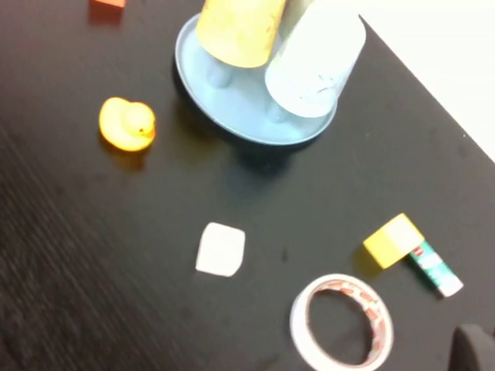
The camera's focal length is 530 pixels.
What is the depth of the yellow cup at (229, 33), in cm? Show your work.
Physical size ≈ 8.2 cm
Endpoints: (196, 33), (276, 33)
Size in pixels = 276 - 196 = 80 px
Distance = focal length * physical size / size in pixels = 530 * 8.2 / 80 = 54.3 cm
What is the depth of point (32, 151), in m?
0.474
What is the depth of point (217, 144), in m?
0.556
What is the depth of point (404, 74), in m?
0.731
